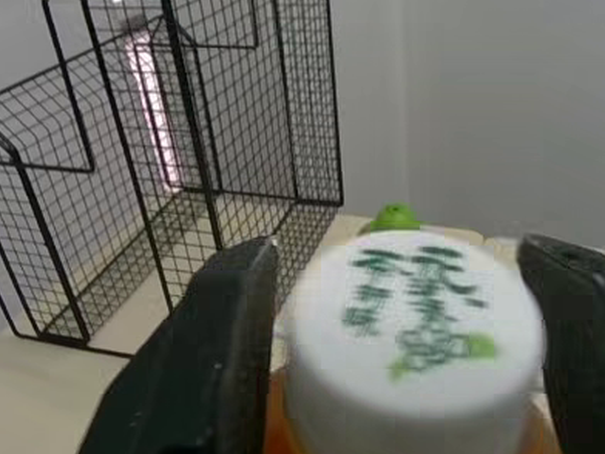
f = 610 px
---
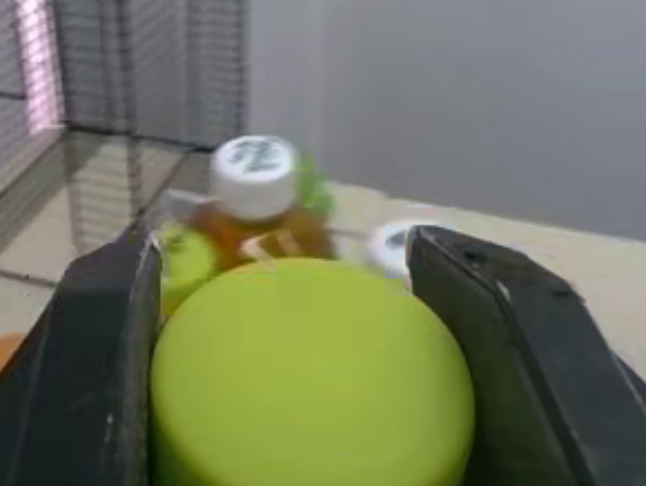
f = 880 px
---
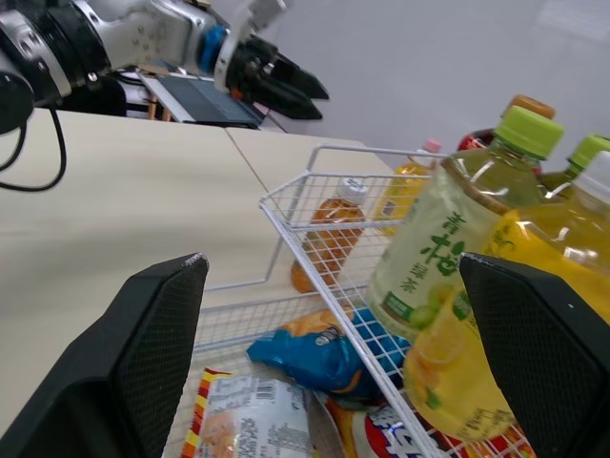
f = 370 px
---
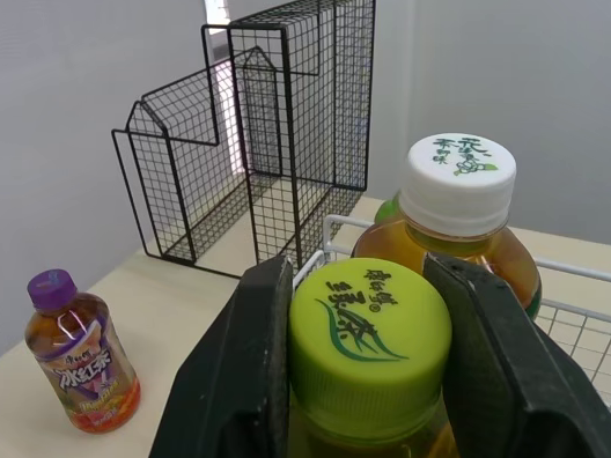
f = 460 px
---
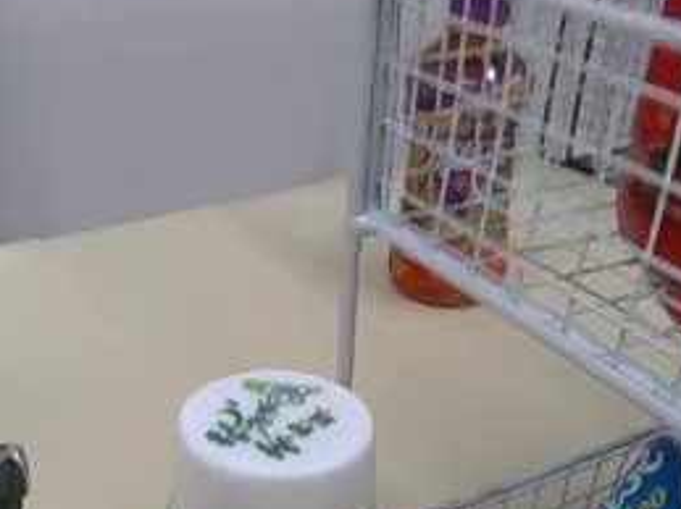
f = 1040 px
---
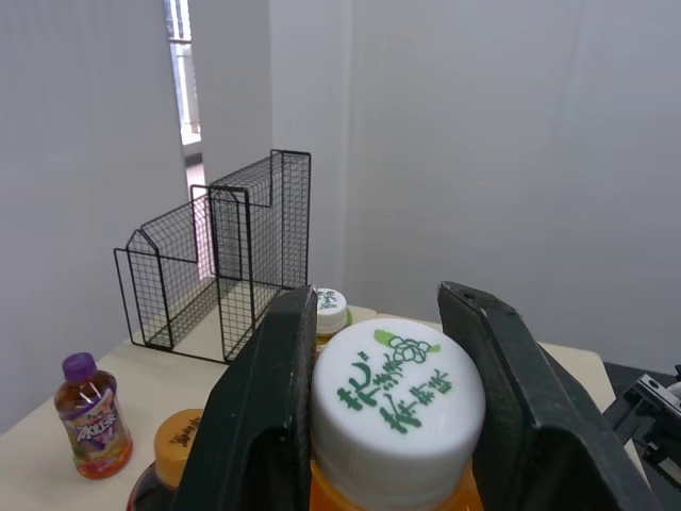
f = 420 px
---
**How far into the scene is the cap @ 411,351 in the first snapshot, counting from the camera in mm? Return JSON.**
{"answer_mm": 71}

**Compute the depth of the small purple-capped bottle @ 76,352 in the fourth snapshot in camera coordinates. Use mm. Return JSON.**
{"answer_mm": 346}

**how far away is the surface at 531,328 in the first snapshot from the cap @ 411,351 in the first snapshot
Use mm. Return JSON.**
{"answer_mm": 15}

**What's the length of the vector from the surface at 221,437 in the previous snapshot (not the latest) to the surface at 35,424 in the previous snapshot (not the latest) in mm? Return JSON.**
{"answer_mm": 295}

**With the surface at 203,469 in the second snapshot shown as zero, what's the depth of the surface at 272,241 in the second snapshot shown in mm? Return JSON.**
{"answer_mm": 252}

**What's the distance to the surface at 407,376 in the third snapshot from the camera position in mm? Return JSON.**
{"answer_mm": 220}

